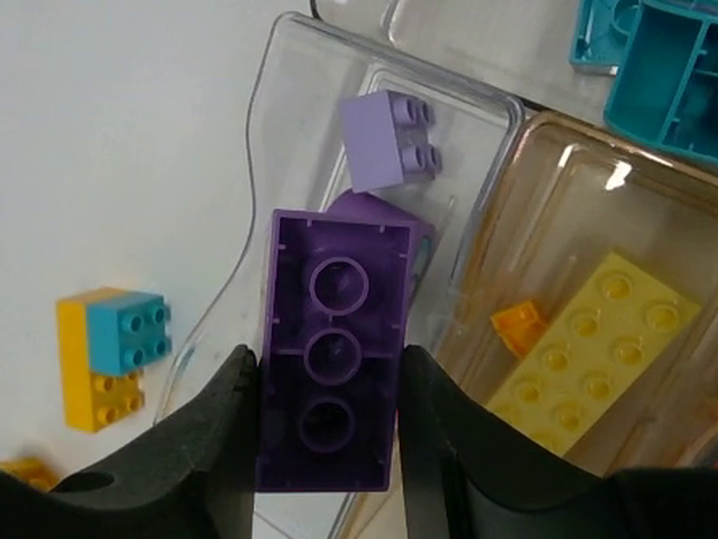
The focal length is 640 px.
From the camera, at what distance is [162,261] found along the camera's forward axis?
0.300 meters

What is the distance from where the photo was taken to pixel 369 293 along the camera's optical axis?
139mm

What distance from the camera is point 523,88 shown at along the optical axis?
0.222m

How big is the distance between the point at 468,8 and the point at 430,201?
70 mm

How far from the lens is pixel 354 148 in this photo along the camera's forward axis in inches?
8.47

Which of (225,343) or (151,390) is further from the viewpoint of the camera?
(151,390)

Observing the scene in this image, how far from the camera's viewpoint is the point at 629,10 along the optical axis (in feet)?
0.621

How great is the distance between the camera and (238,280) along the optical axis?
0.284 meters

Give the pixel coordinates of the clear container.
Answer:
(299, 65)

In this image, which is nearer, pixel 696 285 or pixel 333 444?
pixel 333 444

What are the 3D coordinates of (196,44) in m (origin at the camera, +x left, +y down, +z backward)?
(0.071, -0.098, -0.273)

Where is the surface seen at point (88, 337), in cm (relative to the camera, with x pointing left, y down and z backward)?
(12.3, 3.1, -28.5)

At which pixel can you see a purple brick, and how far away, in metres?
(332, 353), 0.139 metres

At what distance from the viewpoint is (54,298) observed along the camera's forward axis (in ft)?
1.095

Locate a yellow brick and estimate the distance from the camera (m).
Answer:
[594, 356], 0.207 m

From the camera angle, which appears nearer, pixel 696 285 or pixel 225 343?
pixel 696 285

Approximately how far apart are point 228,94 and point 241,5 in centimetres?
3.7

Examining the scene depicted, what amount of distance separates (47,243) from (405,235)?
0.258 m

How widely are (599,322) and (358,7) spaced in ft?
0.476

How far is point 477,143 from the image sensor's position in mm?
231
